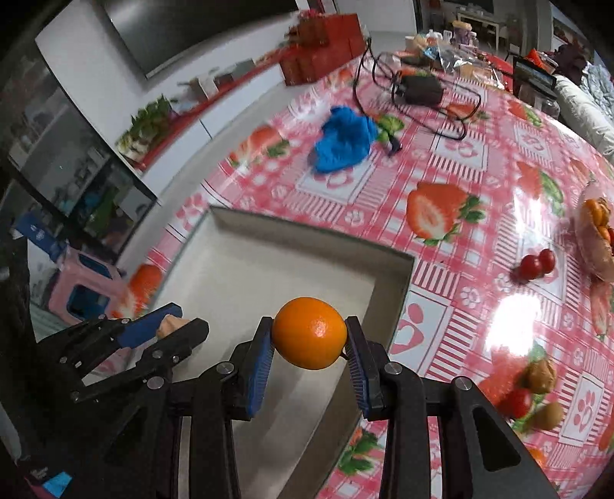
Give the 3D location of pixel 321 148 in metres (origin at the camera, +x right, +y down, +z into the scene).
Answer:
(0.015, -0.137, 0.262)

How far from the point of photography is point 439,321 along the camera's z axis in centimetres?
16.0

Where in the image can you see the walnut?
(171, 325)

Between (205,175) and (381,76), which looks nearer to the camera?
(381,76)

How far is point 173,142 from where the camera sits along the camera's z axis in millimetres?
1144

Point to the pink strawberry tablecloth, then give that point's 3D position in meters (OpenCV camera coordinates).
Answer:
(441,173), at (0.148, -0.100, 0.221)

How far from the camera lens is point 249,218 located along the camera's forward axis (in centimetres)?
21.9

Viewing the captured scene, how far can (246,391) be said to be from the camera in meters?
0.068

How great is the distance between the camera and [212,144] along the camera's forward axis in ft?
4.581

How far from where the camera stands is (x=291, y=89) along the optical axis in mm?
1598

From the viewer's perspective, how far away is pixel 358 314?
178 millimetres

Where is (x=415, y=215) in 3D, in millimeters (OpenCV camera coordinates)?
(101, -44, 206)

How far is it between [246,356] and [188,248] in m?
0.187

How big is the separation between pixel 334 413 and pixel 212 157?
1557 millimetres

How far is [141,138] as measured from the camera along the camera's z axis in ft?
3.527

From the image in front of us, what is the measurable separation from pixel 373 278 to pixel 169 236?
0.734 ft

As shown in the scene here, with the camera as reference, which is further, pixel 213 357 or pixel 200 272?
pixel 200 272

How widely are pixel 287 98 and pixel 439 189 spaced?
180.0 centimetres

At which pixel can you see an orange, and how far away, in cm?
(309,332), 10.0 cm

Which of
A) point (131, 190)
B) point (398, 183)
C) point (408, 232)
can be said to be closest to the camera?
point (408, 232)

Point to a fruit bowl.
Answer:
(597, 238)
